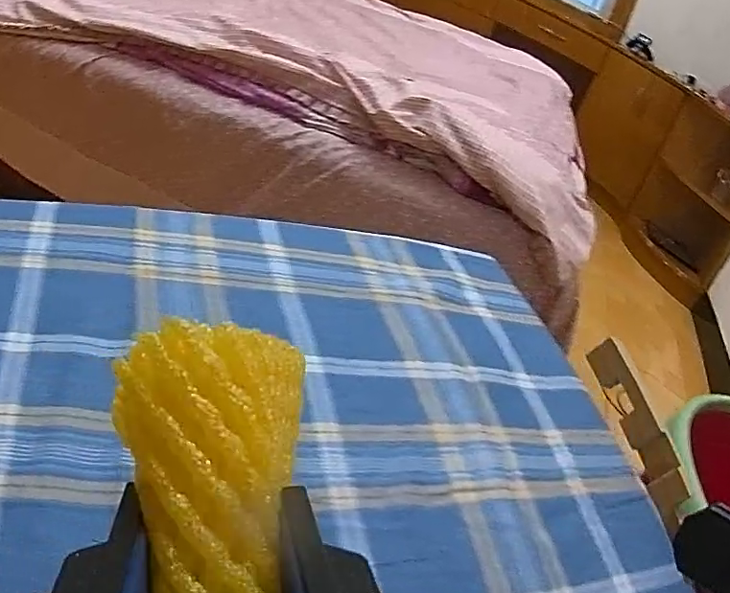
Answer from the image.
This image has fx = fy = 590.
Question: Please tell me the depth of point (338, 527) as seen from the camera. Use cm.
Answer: 23.8cm

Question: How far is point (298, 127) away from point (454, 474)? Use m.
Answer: 0.733m

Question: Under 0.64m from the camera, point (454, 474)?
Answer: Yes

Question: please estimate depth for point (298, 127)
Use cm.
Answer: 91.2cm

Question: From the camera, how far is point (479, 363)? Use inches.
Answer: 14.6in

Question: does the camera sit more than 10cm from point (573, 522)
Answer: Yes

